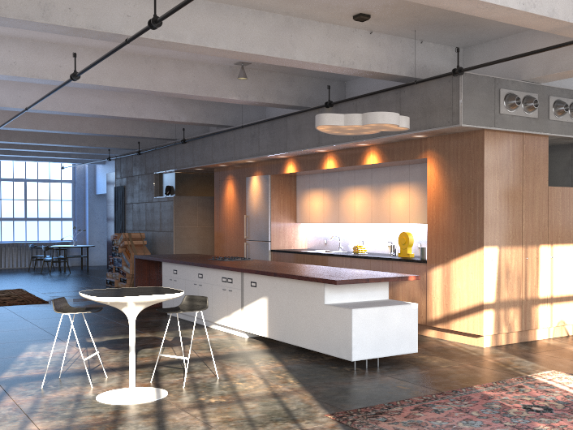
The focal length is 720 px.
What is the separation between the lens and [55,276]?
21.2 m

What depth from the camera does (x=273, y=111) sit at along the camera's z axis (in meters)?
14.6

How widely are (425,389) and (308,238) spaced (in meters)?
7.37

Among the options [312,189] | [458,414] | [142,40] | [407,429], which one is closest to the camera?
[407,429]

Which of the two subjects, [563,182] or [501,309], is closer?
[501,309]

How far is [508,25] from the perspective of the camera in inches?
339

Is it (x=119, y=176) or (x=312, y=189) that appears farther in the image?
(x=119, y=176)

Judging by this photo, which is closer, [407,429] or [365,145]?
[407,429]

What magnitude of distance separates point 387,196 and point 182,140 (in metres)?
5.99

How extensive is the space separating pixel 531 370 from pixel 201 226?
10.5m

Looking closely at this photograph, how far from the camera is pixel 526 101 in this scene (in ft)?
28.9

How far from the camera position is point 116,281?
57.6 ft

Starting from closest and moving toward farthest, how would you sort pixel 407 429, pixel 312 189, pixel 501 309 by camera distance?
pixel 407 429, pixel 501 309, pixel 312 189

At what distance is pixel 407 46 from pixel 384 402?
5024mm

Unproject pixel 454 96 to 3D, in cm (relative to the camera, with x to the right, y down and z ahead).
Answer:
(200, -142, 846)

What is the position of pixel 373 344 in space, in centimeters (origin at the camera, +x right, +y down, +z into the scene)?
(93, 139, 762)

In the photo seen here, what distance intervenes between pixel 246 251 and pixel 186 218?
272cm

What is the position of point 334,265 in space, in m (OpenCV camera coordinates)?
(0.78, 0.82, 11.61)

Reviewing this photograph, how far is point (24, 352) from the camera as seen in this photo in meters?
8.96

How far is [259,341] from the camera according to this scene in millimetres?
9434

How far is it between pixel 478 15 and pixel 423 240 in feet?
16.1

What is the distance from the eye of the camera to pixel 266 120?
1238 cm

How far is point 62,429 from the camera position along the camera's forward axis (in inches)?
221
